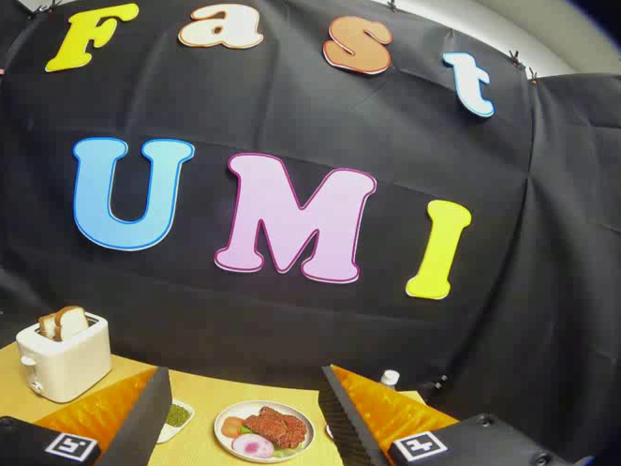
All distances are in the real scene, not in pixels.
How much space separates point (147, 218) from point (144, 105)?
1.058 feet

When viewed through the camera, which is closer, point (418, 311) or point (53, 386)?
point (53, 386)

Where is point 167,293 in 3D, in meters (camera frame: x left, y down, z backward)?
(0.342, 0.165, -0.668)

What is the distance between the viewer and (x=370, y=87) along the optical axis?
0.690 m

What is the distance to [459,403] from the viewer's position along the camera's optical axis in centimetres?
81.4

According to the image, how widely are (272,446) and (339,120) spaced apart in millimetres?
802

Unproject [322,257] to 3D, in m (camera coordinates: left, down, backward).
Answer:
(-0.029, 0.065, -0.717)

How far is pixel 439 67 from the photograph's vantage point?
71.7cm

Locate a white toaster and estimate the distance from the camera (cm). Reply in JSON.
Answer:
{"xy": [64, 357], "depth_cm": 39.2}

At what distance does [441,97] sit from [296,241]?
0.617m

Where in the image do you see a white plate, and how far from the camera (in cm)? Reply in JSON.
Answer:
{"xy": [264, 431], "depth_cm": 45.7}

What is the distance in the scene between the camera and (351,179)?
70.3cm

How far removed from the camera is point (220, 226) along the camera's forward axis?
669 mm

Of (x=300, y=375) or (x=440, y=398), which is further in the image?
(x=440, y=398)

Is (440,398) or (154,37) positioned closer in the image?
(154,37)

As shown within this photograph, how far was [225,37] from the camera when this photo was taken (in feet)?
1.990

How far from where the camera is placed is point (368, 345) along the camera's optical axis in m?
0.777

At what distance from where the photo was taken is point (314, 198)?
694 mm

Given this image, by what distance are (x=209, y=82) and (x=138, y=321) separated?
0.711 m
